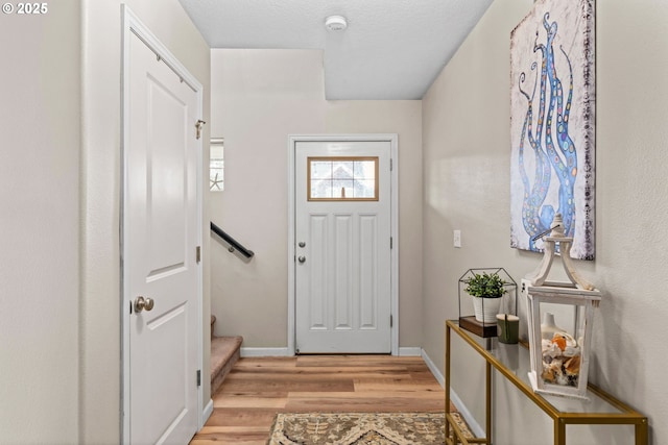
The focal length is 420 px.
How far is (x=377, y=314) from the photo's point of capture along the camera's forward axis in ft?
12.6

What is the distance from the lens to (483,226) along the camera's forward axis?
226cm

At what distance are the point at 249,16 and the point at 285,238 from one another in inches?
78.7

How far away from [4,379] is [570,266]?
174cm

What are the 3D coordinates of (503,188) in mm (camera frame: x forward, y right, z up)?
(1992, 804, 163)

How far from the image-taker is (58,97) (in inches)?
50.9

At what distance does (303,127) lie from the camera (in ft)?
12.5

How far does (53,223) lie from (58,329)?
328mm

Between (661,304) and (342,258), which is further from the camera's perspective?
(342,258)

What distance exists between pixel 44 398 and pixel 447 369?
169 cm

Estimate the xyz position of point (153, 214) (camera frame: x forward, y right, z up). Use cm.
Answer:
(183, -79, 4)

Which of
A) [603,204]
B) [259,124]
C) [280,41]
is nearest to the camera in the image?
[603,204]

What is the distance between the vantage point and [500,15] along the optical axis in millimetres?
2033

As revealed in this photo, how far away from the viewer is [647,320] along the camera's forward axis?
108 centimetres

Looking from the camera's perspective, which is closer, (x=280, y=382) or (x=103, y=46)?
(x=103, y=46)

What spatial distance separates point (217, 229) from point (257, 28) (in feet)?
6.05

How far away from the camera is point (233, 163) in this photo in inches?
150

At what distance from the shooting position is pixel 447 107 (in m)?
2.99

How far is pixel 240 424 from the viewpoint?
252 cm

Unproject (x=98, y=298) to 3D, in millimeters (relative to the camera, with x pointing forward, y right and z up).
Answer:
(1403, -786, -254)

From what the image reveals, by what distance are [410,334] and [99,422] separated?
288 cm

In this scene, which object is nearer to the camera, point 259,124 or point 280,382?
point 280,382

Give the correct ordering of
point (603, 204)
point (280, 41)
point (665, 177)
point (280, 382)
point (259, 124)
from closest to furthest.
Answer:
point (665, 177), point (603, 204), point (280, 41), point (280, 382), point (259, 124)
